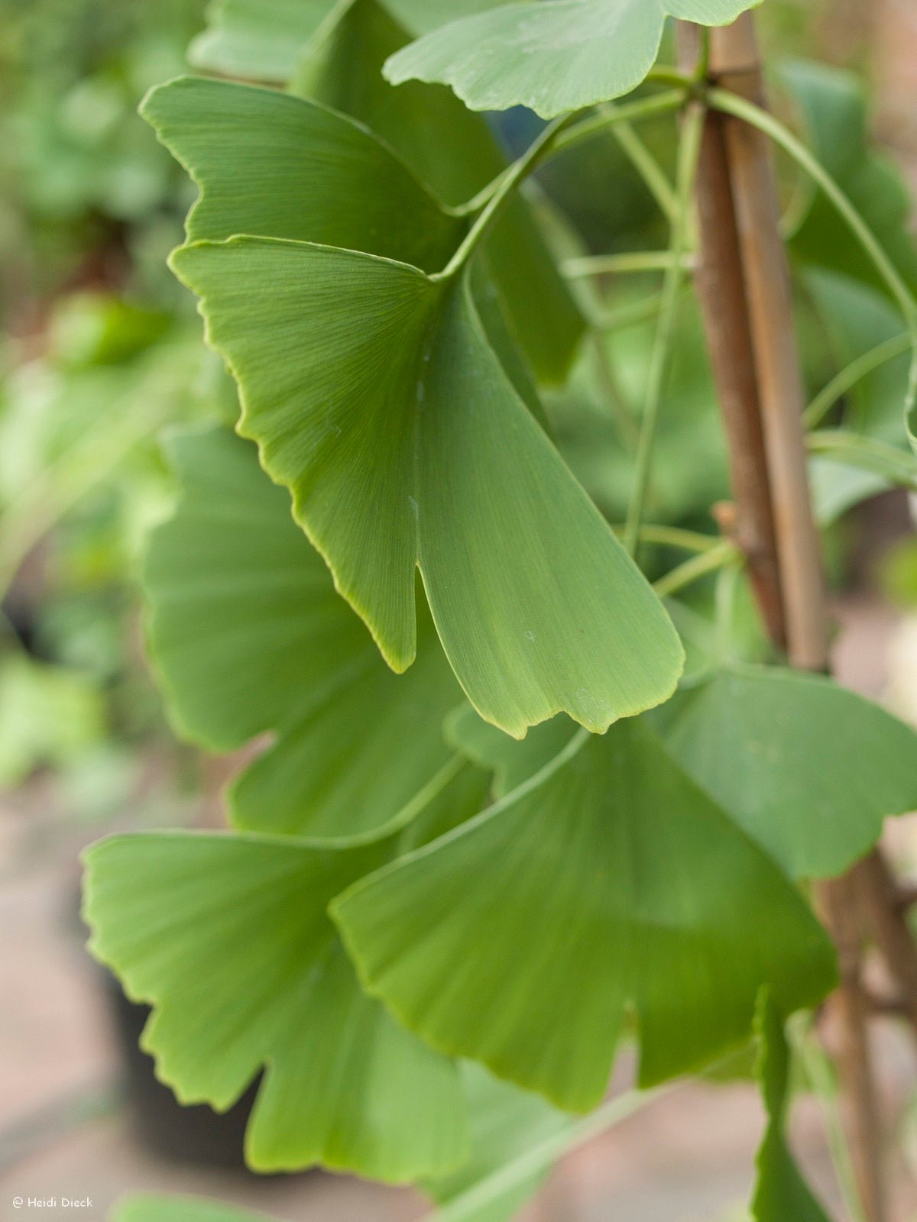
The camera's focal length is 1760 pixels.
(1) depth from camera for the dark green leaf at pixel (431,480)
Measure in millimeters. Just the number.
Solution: 227
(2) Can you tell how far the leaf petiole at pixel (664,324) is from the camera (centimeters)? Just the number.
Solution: 28.0
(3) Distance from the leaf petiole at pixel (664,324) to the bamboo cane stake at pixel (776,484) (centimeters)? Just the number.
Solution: 3.3
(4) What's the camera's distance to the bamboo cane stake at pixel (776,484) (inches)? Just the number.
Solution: 11.4
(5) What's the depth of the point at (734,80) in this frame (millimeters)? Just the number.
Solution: 266
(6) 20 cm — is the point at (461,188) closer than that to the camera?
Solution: no
